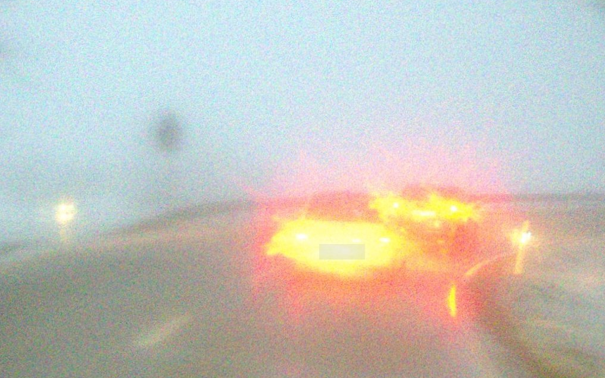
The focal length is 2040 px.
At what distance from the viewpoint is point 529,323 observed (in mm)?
22471

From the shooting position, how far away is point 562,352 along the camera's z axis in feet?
62.3

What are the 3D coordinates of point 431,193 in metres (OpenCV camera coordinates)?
(2.78, 0.10, 44.03)

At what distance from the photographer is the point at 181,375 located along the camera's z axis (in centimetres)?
1571

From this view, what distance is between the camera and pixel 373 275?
97.3 ft

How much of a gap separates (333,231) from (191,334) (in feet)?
32.0

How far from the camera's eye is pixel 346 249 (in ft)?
97.3

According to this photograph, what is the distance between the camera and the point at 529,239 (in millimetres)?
36205

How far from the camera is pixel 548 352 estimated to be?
1946 cm

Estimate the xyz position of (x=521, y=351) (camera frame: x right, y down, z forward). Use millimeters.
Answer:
(2081, 1536, 19378)

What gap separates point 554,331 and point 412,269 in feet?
24.8

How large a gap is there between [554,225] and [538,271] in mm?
865

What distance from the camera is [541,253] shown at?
36.3m

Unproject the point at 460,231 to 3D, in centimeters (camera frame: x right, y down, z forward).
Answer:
(339, 92, 4397)

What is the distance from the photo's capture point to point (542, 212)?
119 ft
